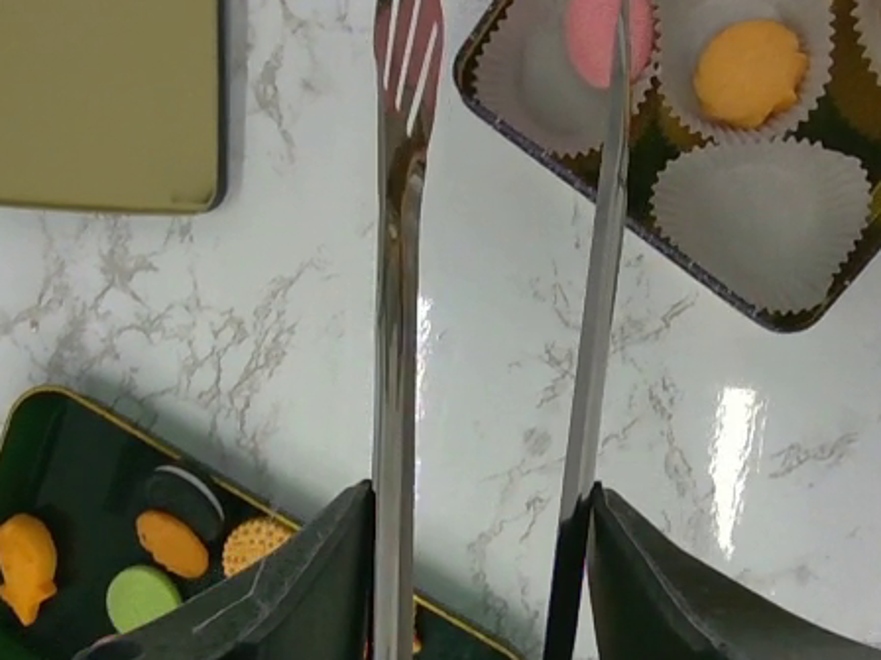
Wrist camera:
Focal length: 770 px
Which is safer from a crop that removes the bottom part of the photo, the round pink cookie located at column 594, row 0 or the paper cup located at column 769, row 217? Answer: The round pink cookie.
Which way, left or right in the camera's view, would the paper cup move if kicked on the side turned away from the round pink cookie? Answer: Left.
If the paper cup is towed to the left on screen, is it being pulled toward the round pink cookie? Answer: Yes.
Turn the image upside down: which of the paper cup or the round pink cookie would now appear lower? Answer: The round pink cookie.
